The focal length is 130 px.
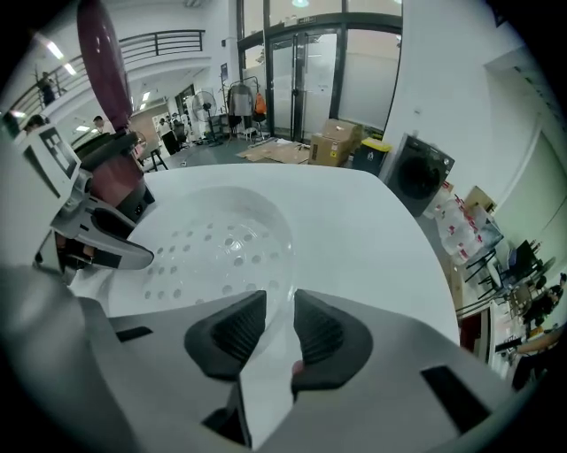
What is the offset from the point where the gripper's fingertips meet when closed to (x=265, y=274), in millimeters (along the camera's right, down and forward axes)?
(-11, 5, 41)

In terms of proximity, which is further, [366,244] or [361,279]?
[366,244]

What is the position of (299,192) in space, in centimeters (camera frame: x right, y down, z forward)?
(4.0, -6.7, 28.1)

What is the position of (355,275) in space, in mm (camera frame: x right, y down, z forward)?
(102, 71, 163)

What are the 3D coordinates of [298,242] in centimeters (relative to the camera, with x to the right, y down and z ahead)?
(2.5, 2.8, 19.4)

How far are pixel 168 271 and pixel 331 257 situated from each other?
0.23m

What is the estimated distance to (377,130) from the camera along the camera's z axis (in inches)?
67.89

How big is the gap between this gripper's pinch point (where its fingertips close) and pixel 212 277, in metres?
0.09

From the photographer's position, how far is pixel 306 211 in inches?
9.51

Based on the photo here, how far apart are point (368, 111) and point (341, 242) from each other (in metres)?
2.74

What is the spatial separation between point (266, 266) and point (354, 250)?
0.14 meters

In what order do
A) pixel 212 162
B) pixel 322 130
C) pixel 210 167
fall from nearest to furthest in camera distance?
pixel 210 167
pixel 322 130
pixel 212 162

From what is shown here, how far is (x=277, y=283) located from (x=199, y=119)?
16.755 ft

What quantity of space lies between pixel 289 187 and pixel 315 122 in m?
2.87

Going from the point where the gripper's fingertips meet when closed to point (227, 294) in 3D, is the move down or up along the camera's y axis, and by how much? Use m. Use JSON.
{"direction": "down", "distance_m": 0.027}

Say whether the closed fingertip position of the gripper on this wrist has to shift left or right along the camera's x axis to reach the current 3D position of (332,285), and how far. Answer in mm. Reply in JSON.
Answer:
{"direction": "right", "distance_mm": 73}

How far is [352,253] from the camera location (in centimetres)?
18.6

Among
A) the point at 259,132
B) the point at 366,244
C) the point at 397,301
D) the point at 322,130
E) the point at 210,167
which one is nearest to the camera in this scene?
the point at 397,301

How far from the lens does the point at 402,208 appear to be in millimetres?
256

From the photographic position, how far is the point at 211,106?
2.51m

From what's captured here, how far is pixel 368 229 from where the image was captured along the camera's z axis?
8.47 inches

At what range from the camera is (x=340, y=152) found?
5.549 feet

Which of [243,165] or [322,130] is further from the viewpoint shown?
[322,130]

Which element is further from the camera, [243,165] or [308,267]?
[243,165]

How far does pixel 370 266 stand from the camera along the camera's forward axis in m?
0.17

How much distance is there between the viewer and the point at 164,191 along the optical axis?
0.878 ft

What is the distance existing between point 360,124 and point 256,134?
2.33 metres
